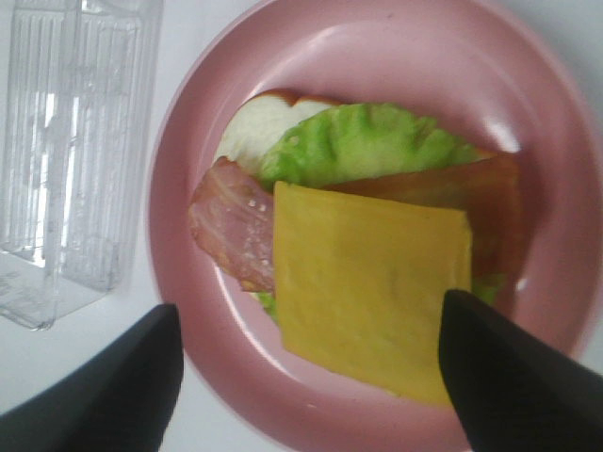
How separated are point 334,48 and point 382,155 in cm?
6.0

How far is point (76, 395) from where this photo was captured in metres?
0.078

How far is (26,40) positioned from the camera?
32.3 cm

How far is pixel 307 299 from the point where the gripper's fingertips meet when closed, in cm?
7.4

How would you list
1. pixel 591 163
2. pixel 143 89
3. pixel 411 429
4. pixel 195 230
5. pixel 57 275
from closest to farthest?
pixel 591 163, pixel 411 429, pixel 195 230, pixel 143 89, pixel 57 275

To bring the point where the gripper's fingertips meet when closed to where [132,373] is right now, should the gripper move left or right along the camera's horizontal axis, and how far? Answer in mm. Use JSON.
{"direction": "left", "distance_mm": 32}

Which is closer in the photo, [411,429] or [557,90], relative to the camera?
[557,90]

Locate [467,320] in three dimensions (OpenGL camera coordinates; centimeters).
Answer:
(3.6, -2.4, -10.2)

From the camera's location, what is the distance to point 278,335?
0.812ft

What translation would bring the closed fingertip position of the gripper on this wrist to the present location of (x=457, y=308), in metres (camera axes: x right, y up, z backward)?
(0.035, 0.009, 0.013)

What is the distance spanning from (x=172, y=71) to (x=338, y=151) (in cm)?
12.7

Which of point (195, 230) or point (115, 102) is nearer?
point (195, 230)

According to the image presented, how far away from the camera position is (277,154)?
0.211 m

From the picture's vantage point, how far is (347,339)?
188mm

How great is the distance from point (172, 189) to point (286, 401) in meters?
0.123

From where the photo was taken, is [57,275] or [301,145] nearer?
[301,145]

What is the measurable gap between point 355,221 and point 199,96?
0.364 feet

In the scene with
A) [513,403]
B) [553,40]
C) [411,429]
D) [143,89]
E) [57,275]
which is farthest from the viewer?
[57,275]

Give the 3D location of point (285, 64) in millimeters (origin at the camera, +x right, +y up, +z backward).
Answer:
(-8, 68, -223)

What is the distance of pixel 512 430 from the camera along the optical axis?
0.085 metres

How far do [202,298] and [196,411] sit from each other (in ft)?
0.255

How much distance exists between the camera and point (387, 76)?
0.209 m

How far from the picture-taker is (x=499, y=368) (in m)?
0.089

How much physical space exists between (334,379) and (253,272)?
69 mm

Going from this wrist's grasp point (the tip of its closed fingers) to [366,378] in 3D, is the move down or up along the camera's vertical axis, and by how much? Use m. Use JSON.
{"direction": "down", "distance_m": 0.036}

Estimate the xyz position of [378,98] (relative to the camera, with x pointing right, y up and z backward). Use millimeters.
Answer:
(34, 50, -212)

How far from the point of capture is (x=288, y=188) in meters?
0.191
